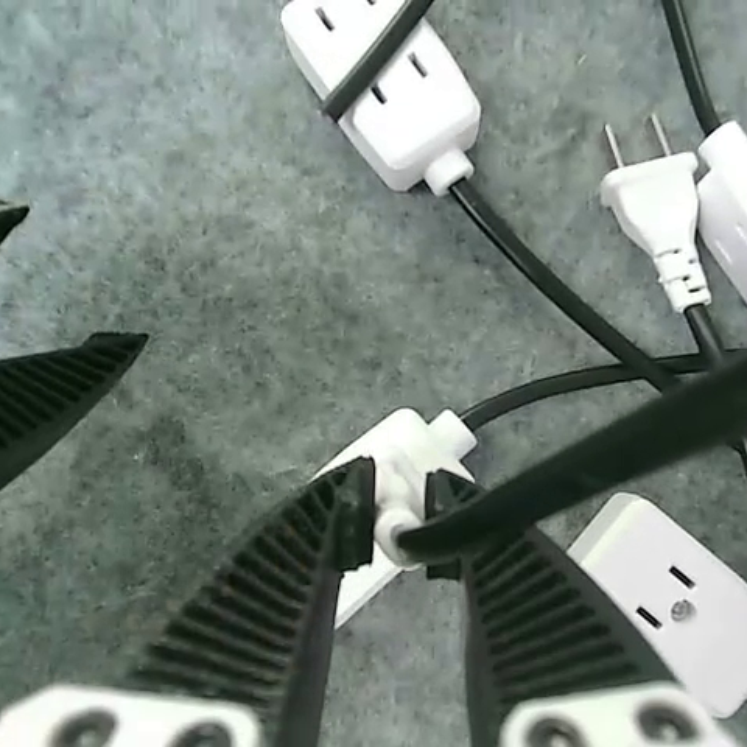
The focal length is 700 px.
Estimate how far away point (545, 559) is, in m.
0.103
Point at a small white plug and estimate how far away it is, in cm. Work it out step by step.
Pixel: (649, 195)
Endpoints: (617, 218), (697, 211)
Size in pixels = sqrt((697 - 617)^2 + (218 - 211)^2) = 80 px
True size ≈ 1.9 cm
Depth = focal length * true size / size in pixels = 700 * 1.9 / 80 = 16.6 cm
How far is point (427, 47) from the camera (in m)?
0.163
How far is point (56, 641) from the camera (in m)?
0.173
